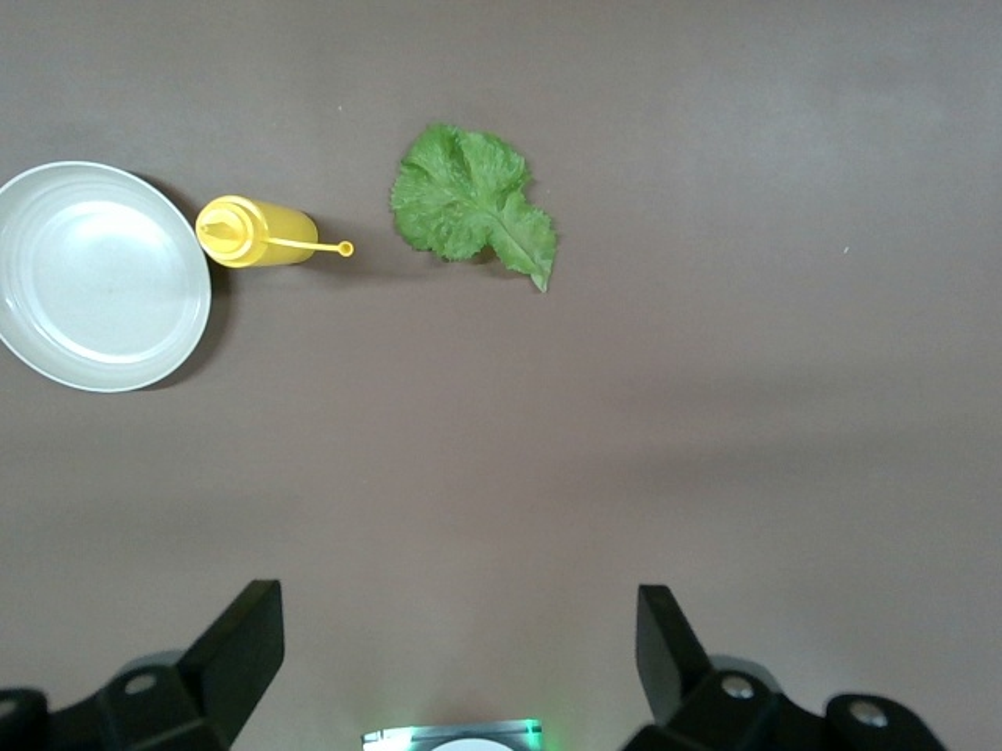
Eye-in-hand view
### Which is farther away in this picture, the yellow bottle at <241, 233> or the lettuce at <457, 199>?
the lettuce

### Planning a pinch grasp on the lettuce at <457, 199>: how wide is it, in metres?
0.139 metres

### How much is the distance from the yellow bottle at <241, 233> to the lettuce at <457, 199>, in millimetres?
198 millimetres

